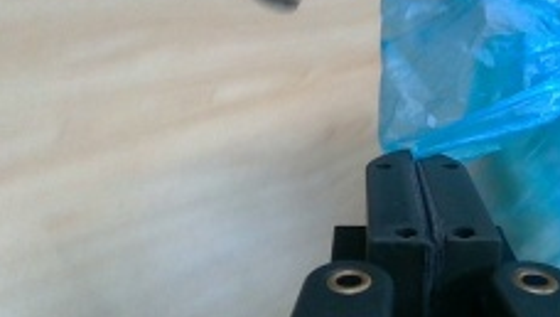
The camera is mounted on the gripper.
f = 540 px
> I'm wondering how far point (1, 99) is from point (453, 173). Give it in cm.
31.2 cm.
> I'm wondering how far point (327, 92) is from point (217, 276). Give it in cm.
20.5 cm.
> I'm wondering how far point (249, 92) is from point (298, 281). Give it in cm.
16.5 cm.
